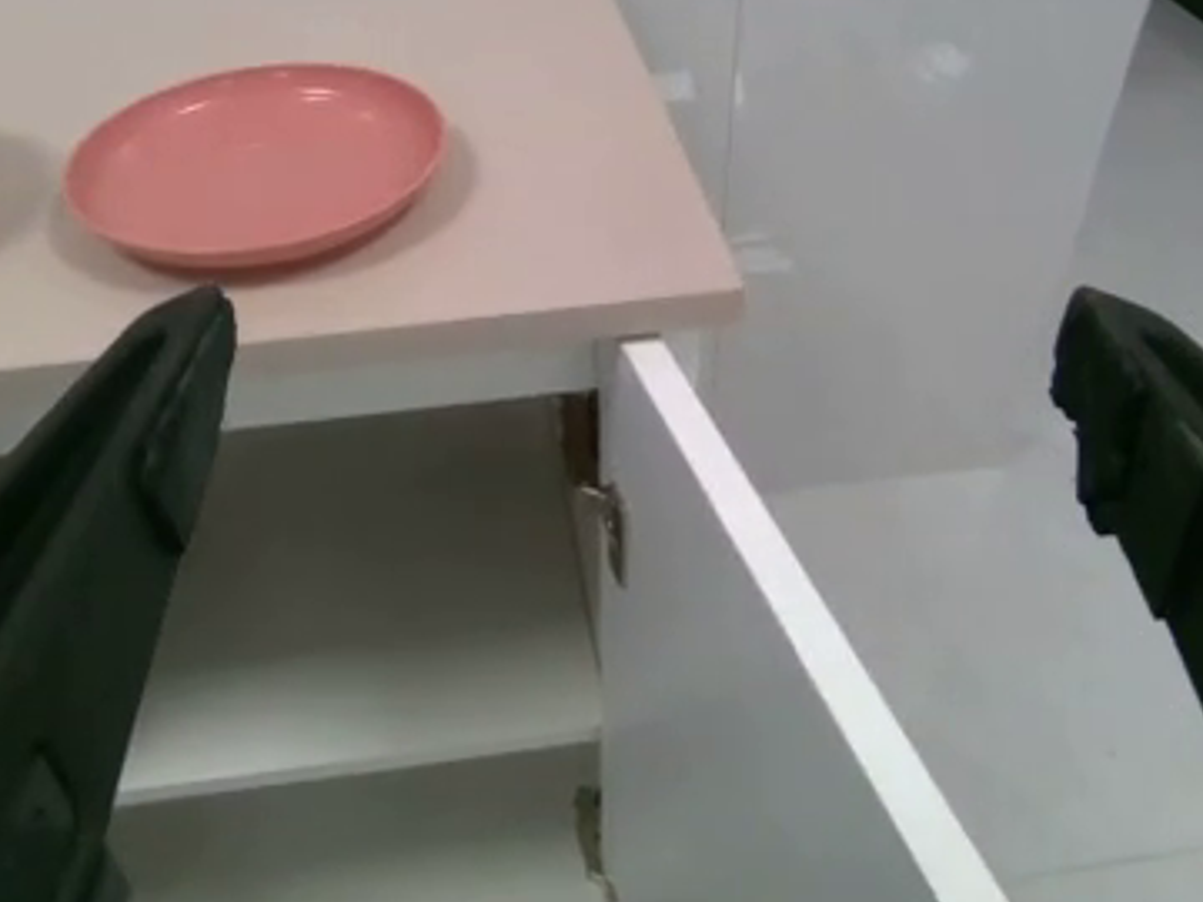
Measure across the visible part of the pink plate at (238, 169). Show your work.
Real size ≈ 16.8 cm
Edge pixels: (65, 194), (442, 140)
Apparent size = √((442 - 65)² + (194 - 140)²) = 381 px
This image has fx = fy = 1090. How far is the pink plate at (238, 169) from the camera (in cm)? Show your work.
Depth = focal length × real size / apparent size = 1090 × 16.8 / 381 = 48.1 cm
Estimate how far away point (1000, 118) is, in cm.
112.6
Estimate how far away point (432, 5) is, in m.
0.665
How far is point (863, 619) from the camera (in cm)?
116.8
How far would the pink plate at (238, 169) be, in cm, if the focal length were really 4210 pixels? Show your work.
Depth = focal length × real size / apparent size = 4210 × 16.8 / 381 = 185.6 cm
